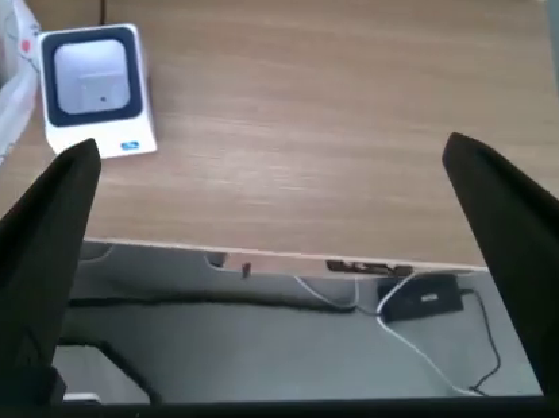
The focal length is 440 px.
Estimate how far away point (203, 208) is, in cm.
44.5
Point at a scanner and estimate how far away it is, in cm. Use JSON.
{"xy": [92, 85], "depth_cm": 40.7}
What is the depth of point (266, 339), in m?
1.092
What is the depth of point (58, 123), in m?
0.397
